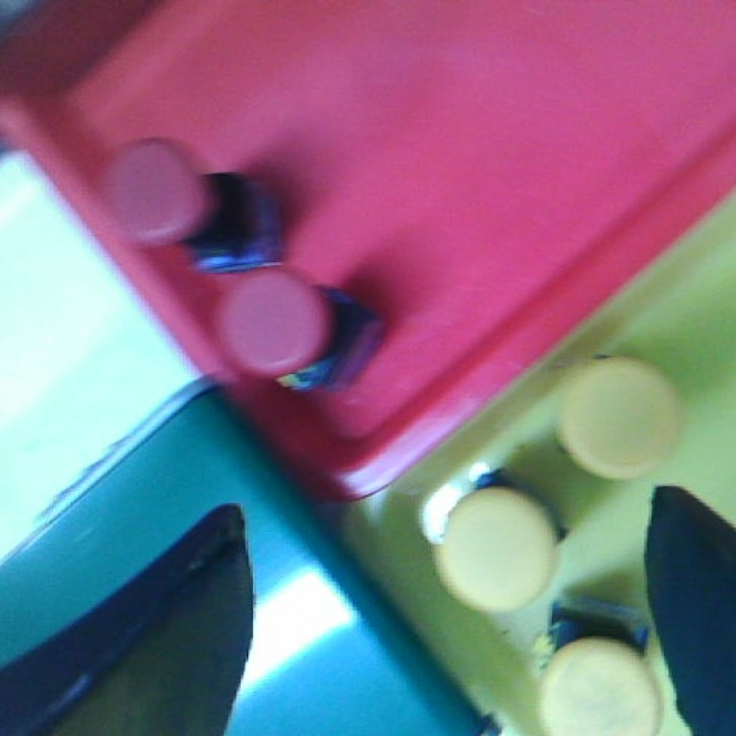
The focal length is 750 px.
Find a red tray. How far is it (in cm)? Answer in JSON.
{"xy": [480, 164], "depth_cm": 32.2}
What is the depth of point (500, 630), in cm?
30.4
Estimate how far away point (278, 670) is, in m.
0.253
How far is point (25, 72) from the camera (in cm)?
32.5
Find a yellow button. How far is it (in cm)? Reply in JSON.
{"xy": [620, 407], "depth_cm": 23.6}
